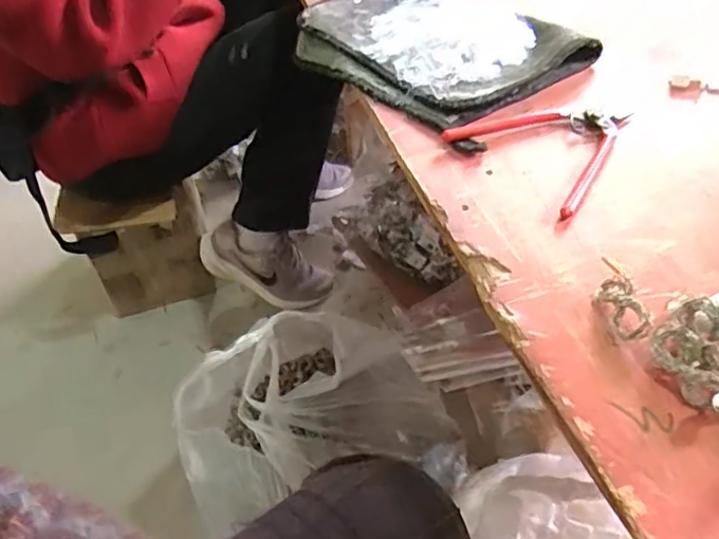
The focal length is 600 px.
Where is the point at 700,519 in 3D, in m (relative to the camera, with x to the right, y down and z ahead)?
(0.152, 0.112, 0.277)

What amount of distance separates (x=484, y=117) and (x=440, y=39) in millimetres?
122

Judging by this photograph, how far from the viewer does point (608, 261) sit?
39.0cm

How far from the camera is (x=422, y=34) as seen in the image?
592 mm

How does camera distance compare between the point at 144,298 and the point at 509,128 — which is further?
the point at 144,298

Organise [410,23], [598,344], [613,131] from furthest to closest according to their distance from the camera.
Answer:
[410,23] → [613,131] → [598,344]

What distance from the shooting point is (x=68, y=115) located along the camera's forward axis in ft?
2.493

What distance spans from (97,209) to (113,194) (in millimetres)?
38

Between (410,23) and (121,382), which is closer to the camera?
(410,23)

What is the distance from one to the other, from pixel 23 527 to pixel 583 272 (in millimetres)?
343

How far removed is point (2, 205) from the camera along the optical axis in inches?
57.58

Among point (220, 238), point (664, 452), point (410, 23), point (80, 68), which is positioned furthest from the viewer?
point (220, 238)

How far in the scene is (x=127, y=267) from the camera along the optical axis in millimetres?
1030

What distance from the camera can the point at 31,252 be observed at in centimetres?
148.5

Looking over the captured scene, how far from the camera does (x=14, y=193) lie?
1.422 m

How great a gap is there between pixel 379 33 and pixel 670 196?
0.341 metres

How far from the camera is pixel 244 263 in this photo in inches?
40.20

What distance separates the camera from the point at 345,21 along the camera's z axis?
2.159 feet

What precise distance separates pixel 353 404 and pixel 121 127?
48.1 cm

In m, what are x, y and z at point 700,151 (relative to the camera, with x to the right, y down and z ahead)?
(0.258, -0.089, 0.471)

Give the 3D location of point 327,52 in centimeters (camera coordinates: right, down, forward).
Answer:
(-3.4, -22.8, 62.9)

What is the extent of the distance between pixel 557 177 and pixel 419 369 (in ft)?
0.927

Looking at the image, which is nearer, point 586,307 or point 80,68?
point 586,307
